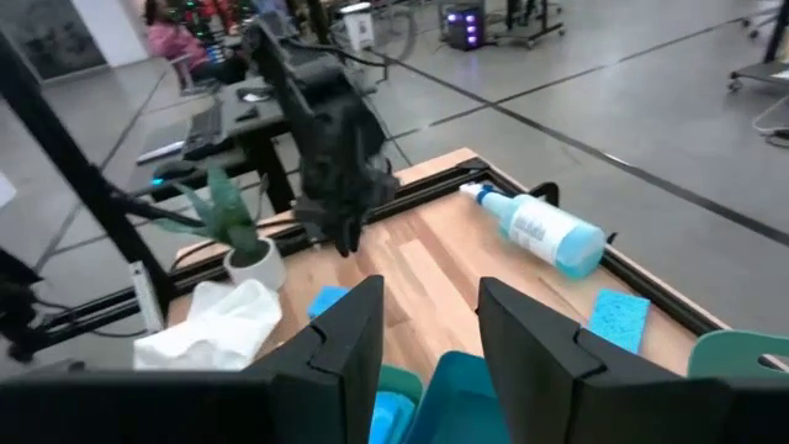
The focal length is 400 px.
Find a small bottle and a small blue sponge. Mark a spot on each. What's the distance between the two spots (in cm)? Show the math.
Small bottle: pixel (565, 241), depth ≈ 61.1 cm
Small blue sponge: pixel (618, 321), depth ≈ 54.6 cm
Offset in the image plane ≈ 11.6 cm
Depth offset = 61.1 - 54.6 = 6.5 cm
Straight-line distance = sqrt(offset in the image plane^2 + depth offset^2) = sqrt(11.6^2 + 6.5^2) = 13.3 cm
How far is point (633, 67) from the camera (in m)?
3.635
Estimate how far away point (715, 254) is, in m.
1.754
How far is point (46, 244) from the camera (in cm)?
289.6
